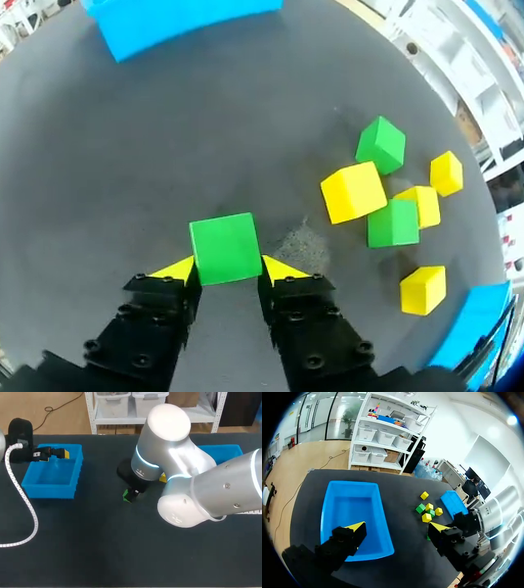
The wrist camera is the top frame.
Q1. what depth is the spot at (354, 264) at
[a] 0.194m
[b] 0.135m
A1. [b] 0.135m

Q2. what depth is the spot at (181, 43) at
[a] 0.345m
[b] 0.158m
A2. [b] 0.158m

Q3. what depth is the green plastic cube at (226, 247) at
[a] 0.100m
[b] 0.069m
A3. [a] 0.100m

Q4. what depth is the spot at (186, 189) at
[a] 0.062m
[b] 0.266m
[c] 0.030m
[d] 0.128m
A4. [d] 0.128m

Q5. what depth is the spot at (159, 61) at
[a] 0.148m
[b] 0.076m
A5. [a] 0.148m

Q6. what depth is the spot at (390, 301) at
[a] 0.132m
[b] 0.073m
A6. [a] 0.132m

